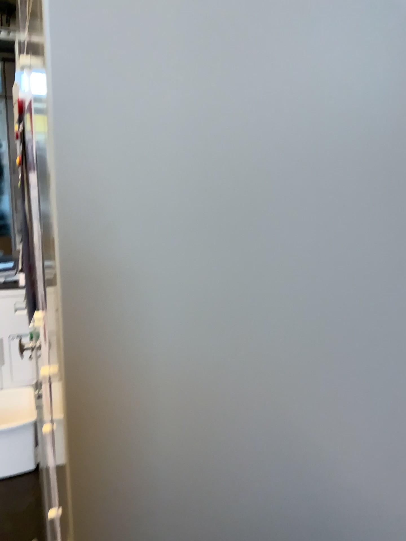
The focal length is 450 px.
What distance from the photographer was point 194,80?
25cm

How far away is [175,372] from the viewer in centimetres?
29

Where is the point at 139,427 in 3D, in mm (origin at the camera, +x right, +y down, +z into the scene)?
(-40, 104, 288)

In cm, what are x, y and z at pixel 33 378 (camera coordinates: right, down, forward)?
(-100, 68, 268)

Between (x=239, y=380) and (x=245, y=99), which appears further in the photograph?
(x=239, y=380)

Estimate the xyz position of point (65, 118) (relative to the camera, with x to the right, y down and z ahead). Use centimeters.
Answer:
(-7, -8, 24)

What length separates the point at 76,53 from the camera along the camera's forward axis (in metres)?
0.23

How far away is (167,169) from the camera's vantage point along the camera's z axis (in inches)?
10.2

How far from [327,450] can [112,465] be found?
0.17 m

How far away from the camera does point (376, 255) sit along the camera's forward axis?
0.33m

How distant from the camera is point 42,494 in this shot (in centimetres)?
206

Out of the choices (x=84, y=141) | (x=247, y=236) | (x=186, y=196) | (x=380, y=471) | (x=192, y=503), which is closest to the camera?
(x=84, y=141)

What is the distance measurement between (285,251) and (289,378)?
0.31ft

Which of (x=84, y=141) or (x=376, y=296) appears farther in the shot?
(x=376, y=296)

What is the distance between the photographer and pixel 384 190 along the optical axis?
0.32 m

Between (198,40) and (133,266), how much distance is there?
0.43ft

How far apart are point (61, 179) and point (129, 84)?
6 centimetres

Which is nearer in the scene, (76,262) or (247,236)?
(76,262)

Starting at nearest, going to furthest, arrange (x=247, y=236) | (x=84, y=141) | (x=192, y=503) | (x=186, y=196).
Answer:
(x=84, y=141) < (x=186, y=196) < (x=247, y=236) < (x=192, y=503)

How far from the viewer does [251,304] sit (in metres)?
0.30

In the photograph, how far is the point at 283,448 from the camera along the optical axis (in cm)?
34

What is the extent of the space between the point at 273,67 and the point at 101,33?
0.33ft

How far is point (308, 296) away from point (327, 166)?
89mm
